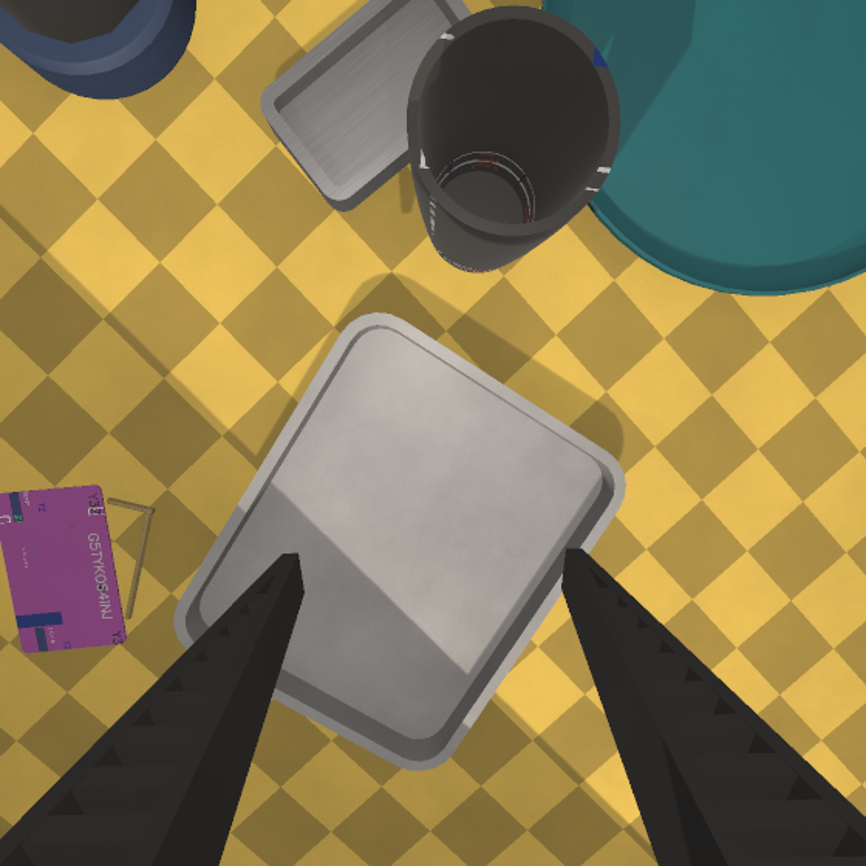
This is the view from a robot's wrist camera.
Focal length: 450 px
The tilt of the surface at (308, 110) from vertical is 90°.
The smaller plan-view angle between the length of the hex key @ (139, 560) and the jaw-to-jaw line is 74°.
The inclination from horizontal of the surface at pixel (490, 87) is 85°.
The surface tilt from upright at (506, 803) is 90°.
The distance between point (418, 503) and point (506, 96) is 7.0in.
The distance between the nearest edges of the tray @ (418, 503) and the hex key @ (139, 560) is 1.1in.
